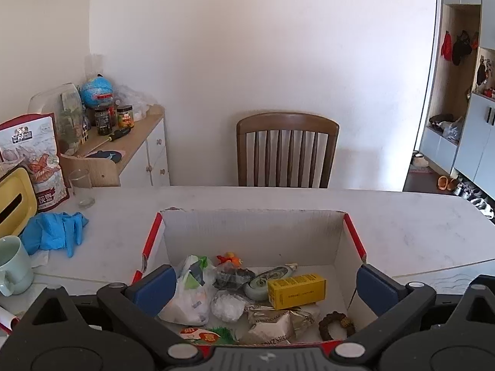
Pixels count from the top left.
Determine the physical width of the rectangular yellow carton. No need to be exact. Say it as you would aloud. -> forty millimetres
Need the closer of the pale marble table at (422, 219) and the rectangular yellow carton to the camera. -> the rectangular yellow carton
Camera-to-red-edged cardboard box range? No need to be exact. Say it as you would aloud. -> four hundred twenty-one millimetres
